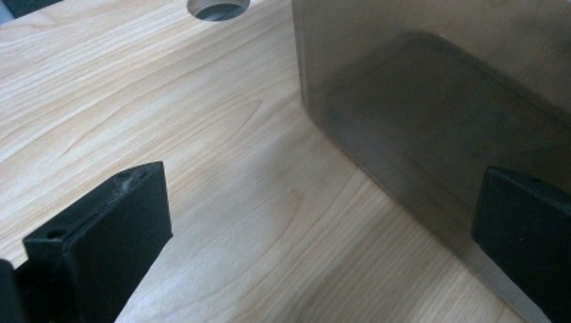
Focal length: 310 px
<question>Using depth, how far is the surface at (x=397, y=226) from the surface at (x=162, y=40)? Measure in millimeters. Tell me briefly.</question>
<answer>202 millimeters</answer>
<question>Guess how far the surface at (x=135, y=305) is from the lens. Measure in millimeters. Tell me briefly.</question>
<answer>About 136 millimeters.</answer>
<question>Does the camera see the surface at (x=417, y=317) from a shorter distance than the surface at (x=221, y=90)? (Y/N)</question>
<answer>Y</answer>
<question>Of the surface at (x=397, y=226) and the surface at (x=142, y=29), is the latter farther from the camera? (Y/N)</question>
<answer>Y</answer>
<question>Of the two, the surface at (x=162, y=40) and the surface at (x=421, y=260), which one is farther back? Tell me briefly.</question>
<answer>The surface at (x=162, y=40) lies farther out.</answer>
<question>For the log: distance between the surface at (x=221, y=90) and the surface at (x=142, y=29)? Measure in millimeters. Tell me briefly.</question>
<answer>The distance is about 92 millimeters.</answer>
